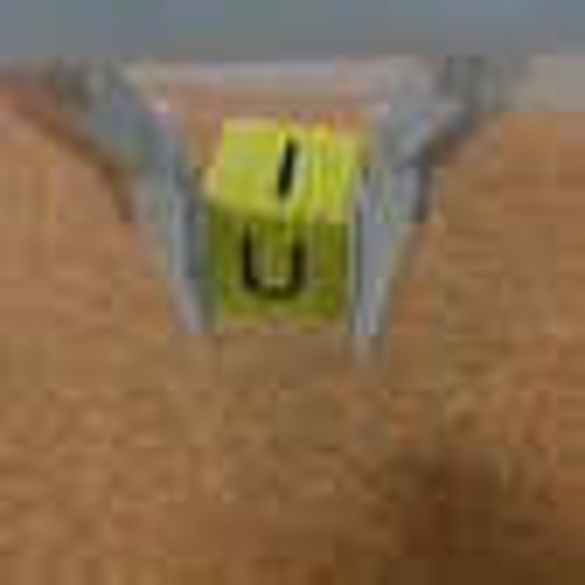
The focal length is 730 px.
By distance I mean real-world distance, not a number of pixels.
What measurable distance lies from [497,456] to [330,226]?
0.15m

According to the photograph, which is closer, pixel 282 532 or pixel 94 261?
pixel 282 532

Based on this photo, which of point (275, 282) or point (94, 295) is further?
point (94, 295)

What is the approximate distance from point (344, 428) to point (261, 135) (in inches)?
5.80

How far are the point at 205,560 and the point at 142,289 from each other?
138mm

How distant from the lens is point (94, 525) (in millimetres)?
271

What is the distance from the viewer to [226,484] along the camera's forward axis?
0.28 meters

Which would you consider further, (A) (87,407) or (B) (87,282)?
(B) (87,282)

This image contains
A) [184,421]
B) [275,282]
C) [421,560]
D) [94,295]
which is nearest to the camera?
[275,282]

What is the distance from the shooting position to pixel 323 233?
16.7 centimetres

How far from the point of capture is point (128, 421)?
30.0 cm

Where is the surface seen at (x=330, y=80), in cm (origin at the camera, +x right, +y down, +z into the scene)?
(1.9, -13.0, 44.7)

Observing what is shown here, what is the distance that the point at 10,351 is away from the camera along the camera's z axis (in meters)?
0.33

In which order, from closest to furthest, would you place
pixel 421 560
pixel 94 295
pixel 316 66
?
1. pixel 421 560
2. pixel 94 295
3. pixel 316 66

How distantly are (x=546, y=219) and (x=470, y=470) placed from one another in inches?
5.82

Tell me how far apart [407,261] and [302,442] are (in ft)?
0.36

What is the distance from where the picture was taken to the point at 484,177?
15.26 inches

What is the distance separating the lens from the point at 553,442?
283mm

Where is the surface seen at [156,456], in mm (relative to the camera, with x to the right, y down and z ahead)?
(-56, 64, 288)

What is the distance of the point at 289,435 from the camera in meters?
0.29

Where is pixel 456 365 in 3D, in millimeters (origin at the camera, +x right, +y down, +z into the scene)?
(66, 30, 308)

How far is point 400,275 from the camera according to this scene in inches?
13.52

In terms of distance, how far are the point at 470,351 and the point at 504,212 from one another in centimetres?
9.2
